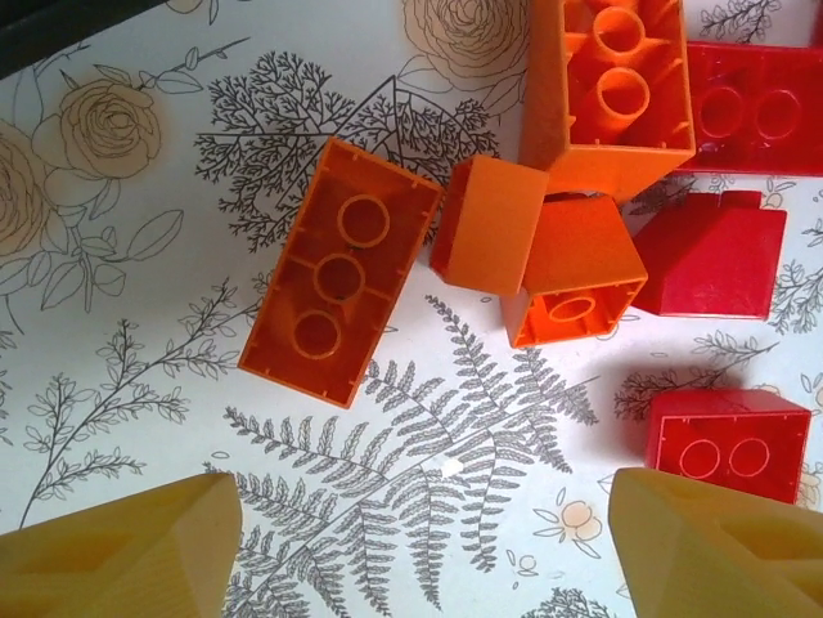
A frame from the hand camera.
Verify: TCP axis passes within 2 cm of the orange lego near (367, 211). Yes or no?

no

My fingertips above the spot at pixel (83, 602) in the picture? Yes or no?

yes

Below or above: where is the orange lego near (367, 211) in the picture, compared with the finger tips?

above

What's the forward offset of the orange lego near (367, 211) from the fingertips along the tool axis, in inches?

2.3 in

